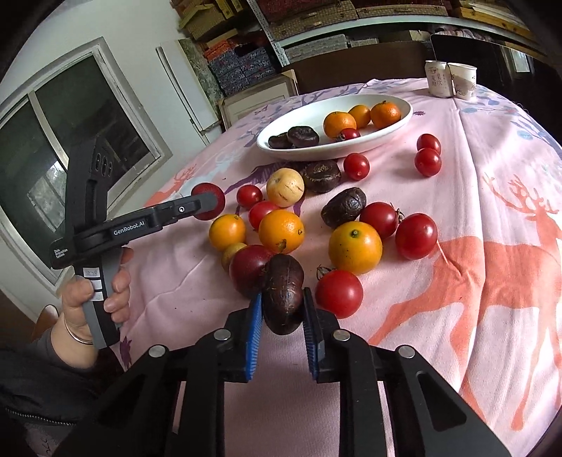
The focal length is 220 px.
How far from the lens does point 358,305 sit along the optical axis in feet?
0.38

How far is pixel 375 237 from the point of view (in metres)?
0.13

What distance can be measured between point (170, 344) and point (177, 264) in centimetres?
11.4

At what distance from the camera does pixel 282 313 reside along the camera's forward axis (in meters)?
0.11

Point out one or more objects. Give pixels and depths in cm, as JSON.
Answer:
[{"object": "wrinkled dark purple fruit", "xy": [283, 292], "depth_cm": 11.1}]

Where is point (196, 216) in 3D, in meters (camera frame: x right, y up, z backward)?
(-0.092, 0.025, -0.215)

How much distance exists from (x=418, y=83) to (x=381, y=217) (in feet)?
1.97

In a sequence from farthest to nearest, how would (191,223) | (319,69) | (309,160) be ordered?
1. (319,69)
2. (191,223)
3. (309,160)

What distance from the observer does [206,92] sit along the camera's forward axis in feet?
4.34

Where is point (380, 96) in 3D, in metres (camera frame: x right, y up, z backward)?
(0.181, 0.266, -0.306)

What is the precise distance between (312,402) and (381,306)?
0.07 metres

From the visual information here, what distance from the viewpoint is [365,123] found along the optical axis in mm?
273

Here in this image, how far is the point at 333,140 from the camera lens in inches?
11.45

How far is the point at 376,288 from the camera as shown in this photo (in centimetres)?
13.0

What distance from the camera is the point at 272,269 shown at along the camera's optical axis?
4.77 inches

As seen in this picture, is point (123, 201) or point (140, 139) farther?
point (140, 139)

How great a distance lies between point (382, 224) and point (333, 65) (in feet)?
4.27

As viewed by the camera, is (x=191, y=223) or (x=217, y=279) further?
(x=191, y=223)
